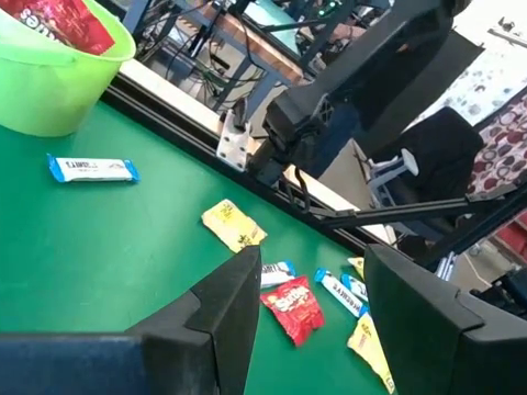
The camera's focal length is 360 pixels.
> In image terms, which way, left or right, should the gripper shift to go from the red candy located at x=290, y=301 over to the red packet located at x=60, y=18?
left
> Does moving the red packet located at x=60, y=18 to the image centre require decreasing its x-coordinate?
no
